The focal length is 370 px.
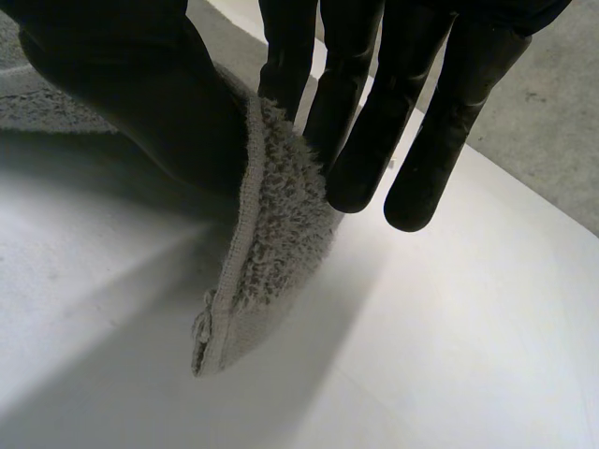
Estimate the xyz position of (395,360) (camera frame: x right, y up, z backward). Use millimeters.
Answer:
(50, -70, -186)

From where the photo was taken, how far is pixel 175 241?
16.7cm

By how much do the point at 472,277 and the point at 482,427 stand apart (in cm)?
11.9

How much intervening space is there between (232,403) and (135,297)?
0.179 ft

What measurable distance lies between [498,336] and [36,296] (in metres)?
0.256

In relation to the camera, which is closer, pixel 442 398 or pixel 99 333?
pixel 99 333

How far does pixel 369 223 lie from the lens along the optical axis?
262 millimetres

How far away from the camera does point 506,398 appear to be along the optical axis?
0.676 feet

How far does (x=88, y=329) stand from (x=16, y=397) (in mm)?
26

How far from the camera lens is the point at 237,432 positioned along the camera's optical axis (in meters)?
0.129

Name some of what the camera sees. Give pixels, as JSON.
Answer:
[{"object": "towel", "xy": [272, 235]}]

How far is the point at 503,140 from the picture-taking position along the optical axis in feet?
1.892

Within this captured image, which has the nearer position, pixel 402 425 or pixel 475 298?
pixel 402 425

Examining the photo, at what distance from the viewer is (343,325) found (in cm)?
18.5

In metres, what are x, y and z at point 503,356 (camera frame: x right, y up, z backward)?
(0.130, -0.085, -0.229)

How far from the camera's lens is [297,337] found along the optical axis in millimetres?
167

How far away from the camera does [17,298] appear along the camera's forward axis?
0.124 meters

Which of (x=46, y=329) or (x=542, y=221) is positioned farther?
(x=542, y=221)
